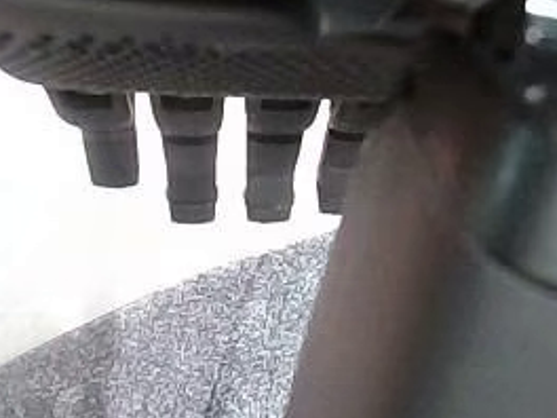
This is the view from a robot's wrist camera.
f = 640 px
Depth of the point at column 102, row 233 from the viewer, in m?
That's 0.611 meters.
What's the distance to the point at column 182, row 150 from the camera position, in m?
0.148 meters, roughly.
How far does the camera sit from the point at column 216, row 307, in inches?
I'd estimate 24.4 inches.
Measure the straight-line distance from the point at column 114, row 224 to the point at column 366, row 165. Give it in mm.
approx 567 millimeters
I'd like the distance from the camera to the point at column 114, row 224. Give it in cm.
About 61.8 centimeters from the camera.
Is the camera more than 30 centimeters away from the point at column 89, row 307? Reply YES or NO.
YES
